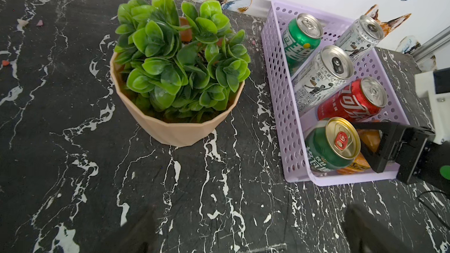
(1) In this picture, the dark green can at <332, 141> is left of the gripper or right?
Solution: right
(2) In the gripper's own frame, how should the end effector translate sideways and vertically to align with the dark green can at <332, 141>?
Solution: right by 4.0 in, then down by 2.5 in
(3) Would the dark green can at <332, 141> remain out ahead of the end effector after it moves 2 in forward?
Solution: yes
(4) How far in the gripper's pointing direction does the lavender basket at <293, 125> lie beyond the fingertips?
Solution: 7.5 in
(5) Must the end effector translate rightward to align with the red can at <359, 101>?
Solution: yes
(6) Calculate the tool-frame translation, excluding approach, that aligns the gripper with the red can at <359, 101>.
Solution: right by 6.8 in, then down by 2.1 in
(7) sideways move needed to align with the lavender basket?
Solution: right by 2.4 in
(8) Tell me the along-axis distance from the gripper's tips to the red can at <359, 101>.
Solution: 8.8 in
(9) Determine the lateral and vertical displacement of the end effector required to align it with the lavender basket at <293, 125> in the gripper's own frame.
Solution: right by 2.4 in, then down by 3.0 in
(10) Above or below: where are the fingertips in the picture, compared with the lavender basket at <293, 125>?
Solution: below
